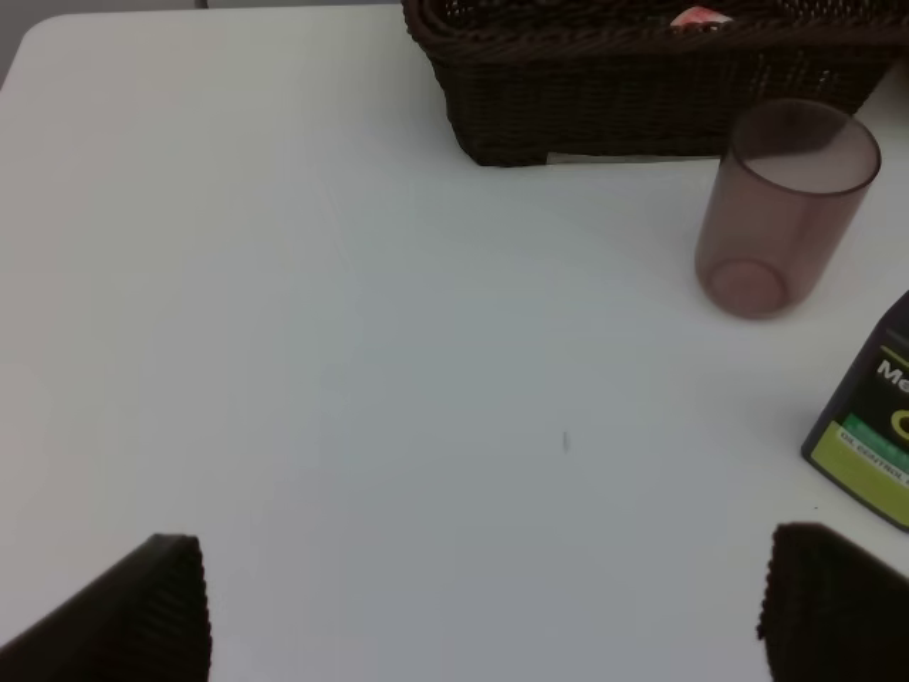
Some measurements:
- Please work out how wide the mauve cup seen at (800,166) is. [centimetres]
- Roughly 7 cm.
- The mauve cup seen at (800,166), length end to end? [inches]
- close to 5 in
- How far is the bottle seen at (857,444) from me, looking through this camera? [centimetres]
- Close to 38 cm.
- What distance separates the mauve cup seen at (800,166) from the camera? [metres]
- Looks like 0.44 m.
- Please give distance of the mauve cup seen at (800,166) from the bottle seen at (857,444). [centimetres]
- Approximately 14 cm.
